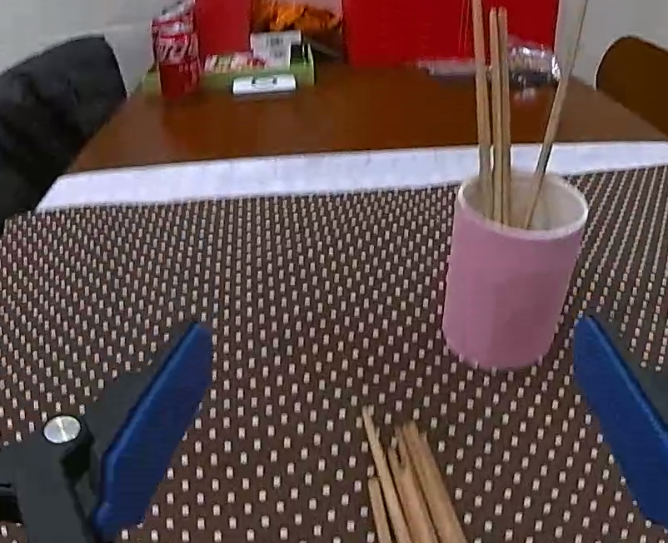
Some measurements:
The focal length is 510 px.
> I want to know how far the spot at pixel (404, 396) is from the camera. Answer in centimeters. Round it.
Somewhere near 31 cm.
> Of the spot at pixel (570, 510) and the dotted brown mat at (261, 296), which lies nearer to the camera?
The spot at pixel (570, 510), I think.
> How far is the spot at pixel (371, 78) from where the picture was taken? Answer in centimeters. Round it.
Maybe 81 cm.
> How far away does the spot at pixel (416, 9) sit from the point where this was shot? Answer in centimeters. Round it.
81 cm from the camera.
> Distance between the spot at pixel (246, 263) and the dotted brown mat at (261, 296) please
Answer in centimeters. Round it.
They're about 4 cm apart.
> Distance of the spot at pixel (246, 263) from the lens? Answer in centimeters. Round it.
Roughly 42 cm from the viewpoint.
